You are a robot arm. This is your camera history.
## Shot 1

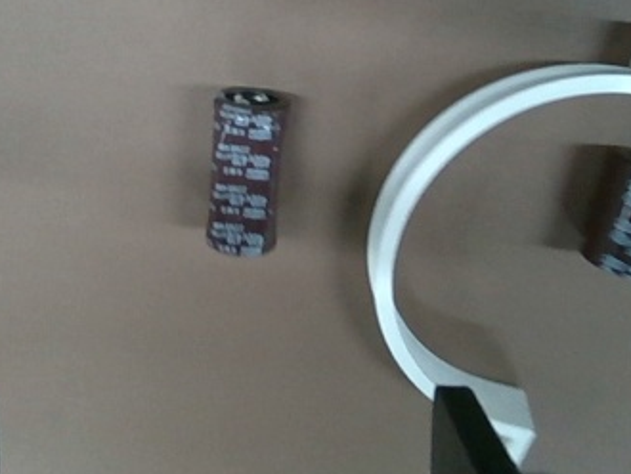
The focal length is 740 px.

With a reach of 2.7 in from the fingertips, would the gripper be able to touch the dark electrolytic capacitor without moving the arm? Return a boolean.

False

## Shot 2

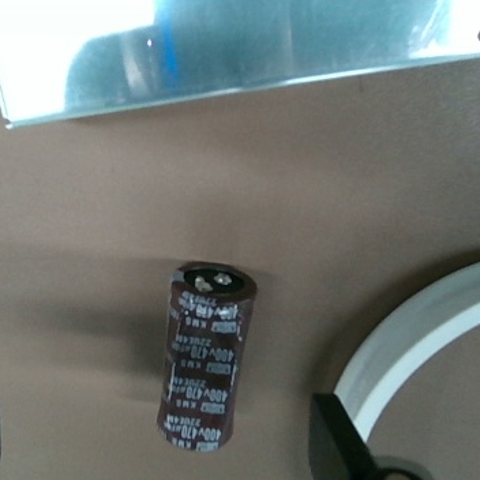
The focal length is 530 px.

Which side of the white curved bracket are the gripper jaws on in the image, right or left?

Left.

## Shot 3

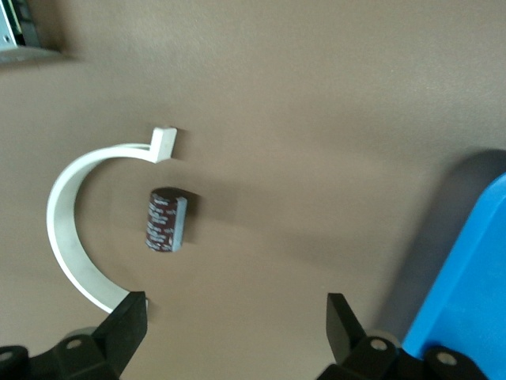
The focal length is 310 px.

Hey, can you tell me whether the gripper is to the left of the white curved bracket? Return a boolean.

False

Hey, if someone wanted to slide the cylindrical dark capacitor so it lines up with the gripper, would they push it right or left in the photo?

Right.

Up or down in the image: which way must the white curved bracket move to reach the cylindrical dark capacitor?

Up.

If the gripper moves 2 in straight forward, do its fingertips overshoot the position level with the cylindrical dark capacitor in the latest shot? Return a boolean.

False

